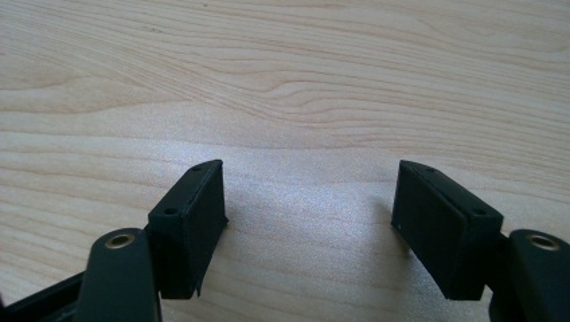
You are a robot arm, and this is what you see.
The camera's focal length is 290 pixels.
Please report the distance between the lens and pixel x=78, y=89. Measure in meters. That's 0.138 m.
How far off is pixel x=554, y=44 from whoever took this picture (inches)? 6.1 in, roughly.
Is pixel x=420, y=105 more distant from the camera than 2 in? yes
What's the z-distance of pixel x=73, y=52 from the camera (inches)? 5.9 in, roughly.
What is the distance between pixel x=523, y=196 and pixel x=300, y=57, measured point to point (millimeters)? Roughly 113 mm in a straight line.
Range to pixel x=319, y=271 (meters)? Close to 0.096 m.
